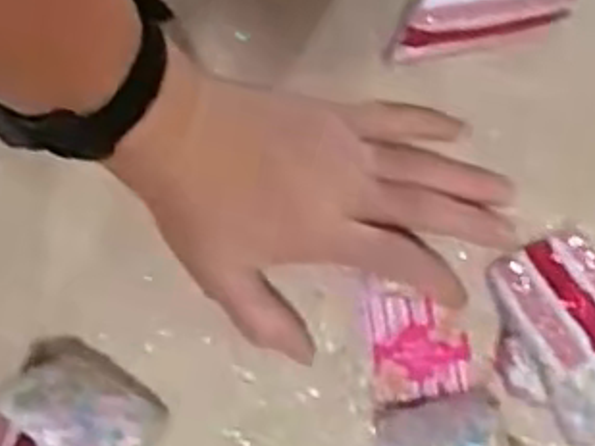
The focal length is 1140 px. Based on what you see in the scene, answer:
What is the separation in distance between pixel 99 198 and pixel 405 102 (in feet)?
0.487

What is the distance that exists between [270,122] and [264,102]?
1.7cm

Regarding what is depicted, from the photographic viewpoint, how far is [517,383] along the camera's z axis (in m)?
0.471

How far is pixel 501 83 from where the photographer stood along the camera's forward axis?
549 mm

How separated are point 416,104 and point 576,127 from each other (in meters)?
0.078

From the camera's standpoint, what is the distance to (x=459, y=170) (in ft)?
1.714

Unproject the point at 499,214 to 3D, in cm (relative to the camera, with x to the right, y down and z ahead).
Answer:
(9.2, -0.4, 51.7)

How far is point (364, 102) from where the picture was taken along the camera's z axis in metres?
0.535

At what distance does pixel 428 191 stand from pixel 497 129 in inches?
2.28

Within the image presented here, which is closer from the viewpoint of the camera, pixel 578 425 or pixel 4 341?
pixel 578 425

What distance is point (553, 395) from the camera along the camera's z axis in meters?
0.446

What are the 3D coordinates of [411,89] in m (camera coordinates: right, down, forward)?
(0.054, -0.063, 0.539)

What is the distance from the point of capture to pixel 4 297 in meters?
0.534

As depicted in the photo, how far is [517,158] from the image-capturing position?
1.740ft

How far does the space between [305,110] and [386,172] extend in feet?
0.170

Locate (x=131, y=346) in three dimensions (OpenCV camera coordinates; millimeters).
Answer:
(-74, 56, 524)

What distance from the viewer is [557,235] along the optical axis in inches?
19.98

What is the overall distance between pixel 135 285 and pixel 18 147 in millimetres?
84

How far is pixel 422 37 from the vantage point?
48.0 cm

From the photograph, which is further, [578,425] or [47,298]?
[47,298]
